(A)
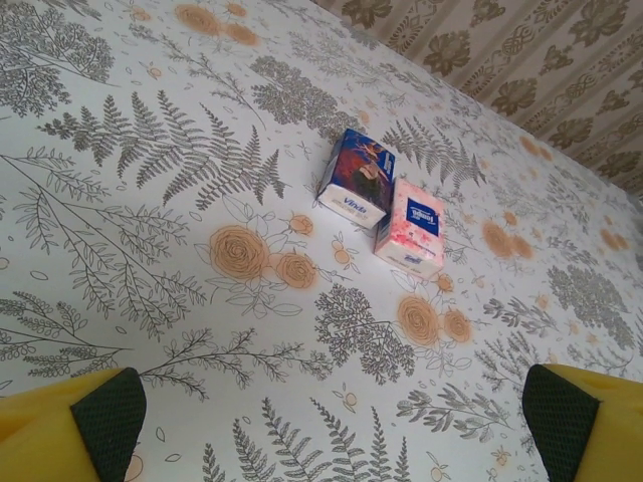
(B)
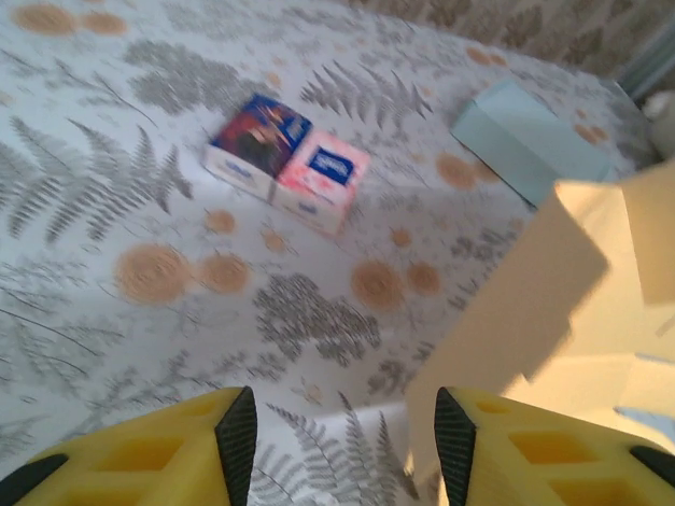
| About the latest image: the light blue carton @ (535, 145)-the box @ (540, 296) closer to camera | The box. |
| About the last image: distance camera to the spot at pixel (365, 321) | 28.0 cm. |
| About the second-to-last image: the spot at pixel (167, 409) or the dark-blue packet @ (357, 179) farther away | The dark-blue packet @ (357, 179). |
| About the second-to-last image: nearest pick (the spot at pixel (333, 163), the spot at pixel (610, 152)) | The spot at pixel (333, 163). |
